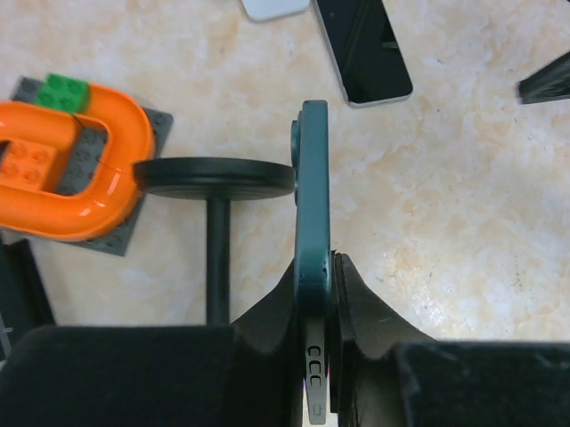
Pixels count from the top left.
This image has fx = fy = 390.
**the depth at the surface at [434, 31]? Use a full sentence.**
The z-distance from the camera to the surface at [434, 31] is 40.2 centimeters.

**The surface at [166, 84] is how far from the camera? Use a full sentence.**
The surface at [166, 84] has a depth from the camera of 36.4 centimeters.

**Give an estimate of the distance between the surface at [351, 189] and the surface at [436, 208]. Use a full sentence.**
The actual distance between the surface at [351, 189] and the surface at [436, 208] is close to 8.3 centimeters.

